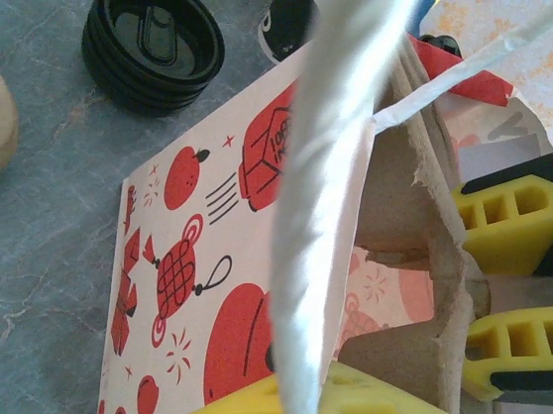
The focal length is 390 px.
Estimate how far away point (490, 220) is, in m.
0.150
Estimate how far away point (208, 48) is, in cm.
30.3
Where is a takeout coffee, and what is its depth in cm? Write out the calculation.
Pixel: (150, 50)
Edge pixels: (83, 57), (224, 57)
Apparent size = 224 − 83 = 141 px
True size ≈ 9.9 cm
Depth = focal length × true size ÷ apparent size = 390 × 9.9 ÷ 141 = 27.4 cm
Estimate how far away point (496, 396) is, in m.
0.130
